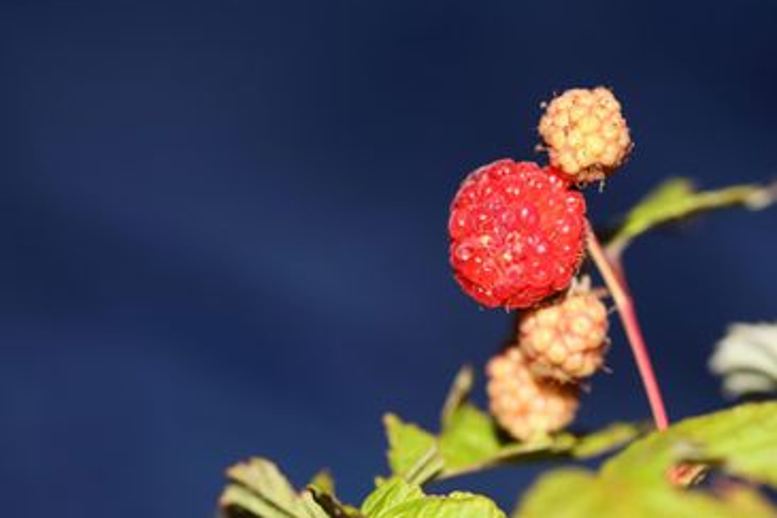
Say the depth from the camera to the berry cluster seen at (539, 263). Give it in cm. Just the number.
17.2
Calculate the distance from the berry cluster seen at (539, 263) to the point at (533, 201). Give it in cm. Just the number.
0.7
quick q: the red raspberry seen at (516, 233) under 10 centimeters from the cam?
no
